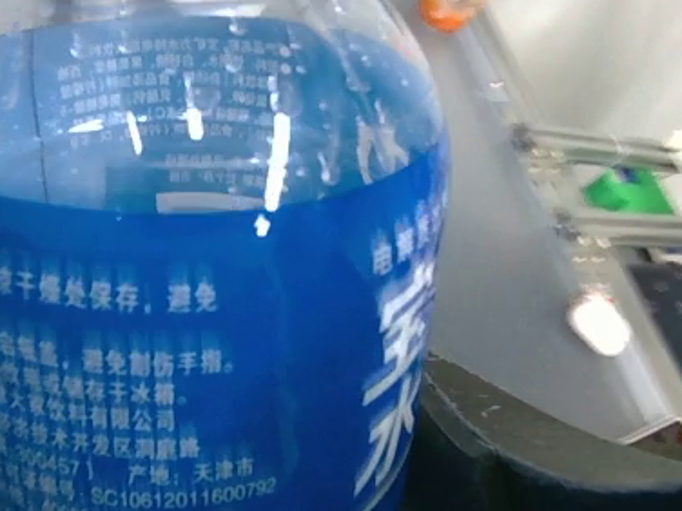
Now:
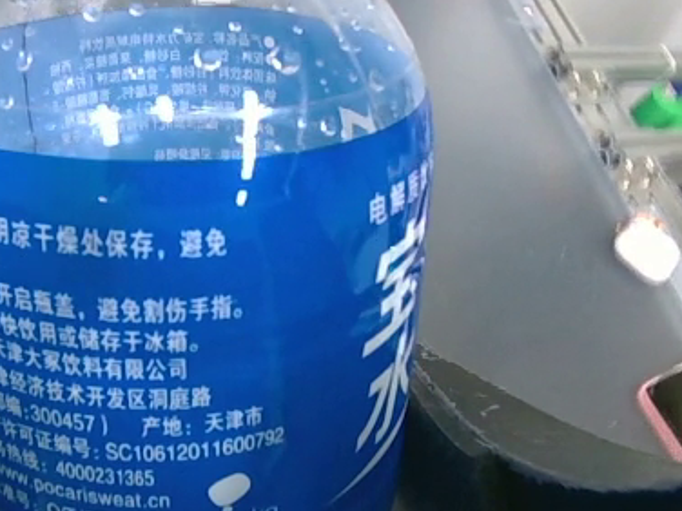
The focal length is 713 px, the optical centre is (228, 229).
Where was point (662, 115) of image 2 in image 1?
[612, 197]
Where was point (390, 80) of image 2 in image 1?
moved
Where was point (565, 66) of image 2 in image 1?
[526, 142]
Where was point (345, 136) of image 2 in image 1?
moved
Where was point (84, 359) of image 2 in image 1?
moved
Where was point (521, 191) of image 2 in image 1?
[485, 258]
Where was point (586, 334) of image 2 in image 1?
[541, 403]
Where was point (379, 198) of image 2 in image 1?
moved
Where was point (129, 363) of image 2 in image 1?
moved
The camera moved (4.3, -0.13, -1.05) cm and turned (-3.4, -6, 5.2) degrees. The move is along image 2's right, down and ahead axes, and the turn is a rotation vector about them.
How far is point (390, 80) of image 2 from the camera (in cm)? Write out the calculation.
In image 1: it moved, so can't triangulate
Depth ≈ 6.9 cm
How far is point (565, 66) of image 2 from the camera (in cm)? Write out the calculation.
In image 1: (526, 142)
Lens distortion: small
Without the rotation = (526, 142) rotated by (3.4, 6, -5.2) degrees = (610, 61)
Parallax in x = 610 - 565 = 45 px
Pixels from centre = 610 - 228 = 382 px
Depth = (focal length * move right - pixels from centre * move ahead) / parallax = (713 * 4.3 - 382 * (-1.05)) / 45 = (3065.9 - (-401.1)) / 45 = 3467 / 45 = 77.0 cm
